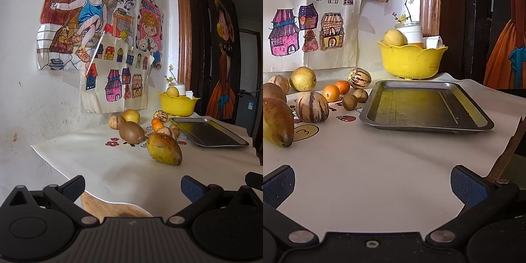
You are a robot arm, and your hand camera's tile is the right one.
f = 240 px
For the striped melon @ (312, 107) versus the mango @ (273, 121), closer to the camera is the mango.
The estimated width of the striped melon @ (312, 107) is 5.0 cm.
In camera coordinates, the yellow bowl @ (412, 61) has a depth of 63.6 cm.
